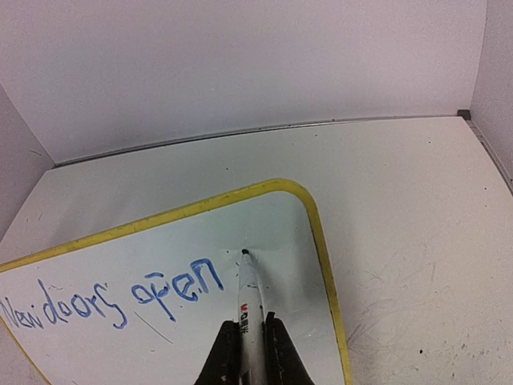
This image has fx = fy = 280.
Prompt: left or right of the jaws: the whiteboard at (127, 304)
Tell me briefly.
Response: The whiteboard at (127, 304) lies to the gripper's left.

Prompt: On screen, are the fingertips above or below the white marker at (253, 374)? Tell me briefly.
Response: In the photo, the fingertips are above the white marker at (253, 374).

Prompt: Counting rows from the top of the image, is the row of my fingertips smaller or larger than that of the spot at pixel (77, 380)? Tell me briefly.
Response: The row number is smaller for the fingertips.

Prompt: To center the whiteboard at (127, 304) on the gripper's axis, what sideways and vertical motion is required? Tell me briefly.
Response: Move the gripper 8 centimeters left and 5 centimeters down.

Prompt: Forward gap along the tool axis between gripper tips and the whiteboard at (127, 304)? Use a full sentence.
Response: Along the gripper's pointing direction, the whiteboard at (127, 304) lies ahead of the fingertips by 5 centimeters.

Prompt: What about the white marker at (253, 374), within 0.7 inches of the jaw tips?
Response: Nope

